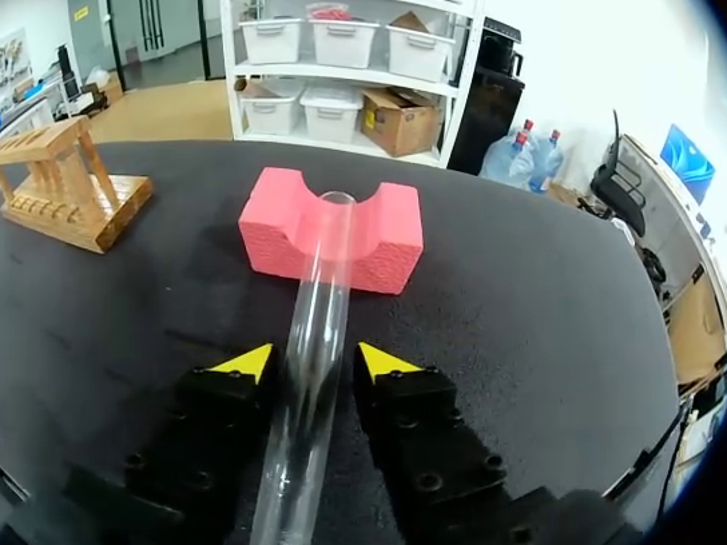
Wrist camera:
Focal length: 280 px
I need to know which is nearer the camera, the test tube seen at column 318, row 279 or the spot at pixel column 127, row 205.
test tube seen at column 318, row 279

How far is the spot at pixel column 525, row 267 from me, looking through this camera, in inches? Digits only.
7.0

Estimate the camera's range to the spot at pixel column 259, row 265. In inches, please. Digits only.
5.4

Please determine how far apart the spot at pixel column 122, row 394 and the test tube seen at column 318, row 279 are. In inches, please. Digits only.
4.4

